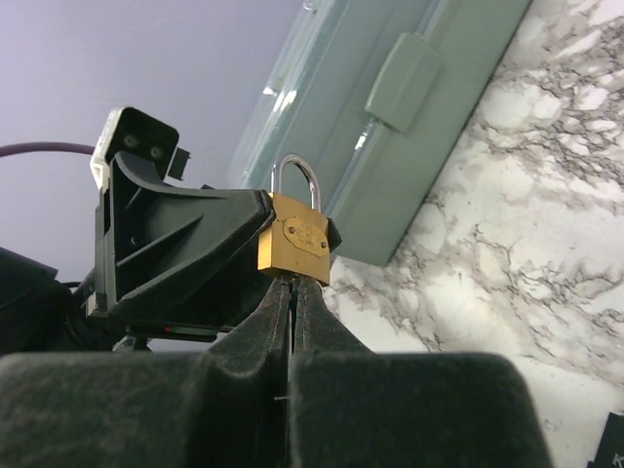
Judging from the image, how far is the spot at (359, 110) from the spot at (25, 232)? Report lengths in inches.
20.1 inches
Depth-wise, which is further back, the spot at (307, 98) or the spot at (98, 92)?
the spot at (98, 92)
Would you say the spot at (359, 110) lies more than 7 inches from where the camera is?
yes
What's the camera depth reading for the spot at (383, 99)? Report lengths in inches.
15.7 inches
closest to cam between the spot at (552, 384) and the spot at (25, 232)?
the spot at (552, 384)
Guess how far the spot at (448, 321) is from the lens. Report lengths in inches.
14.9 inches
So how far is the spot at (448, 321) from the spot at (98, 92)? Report lengths in inches.
21.2 inches
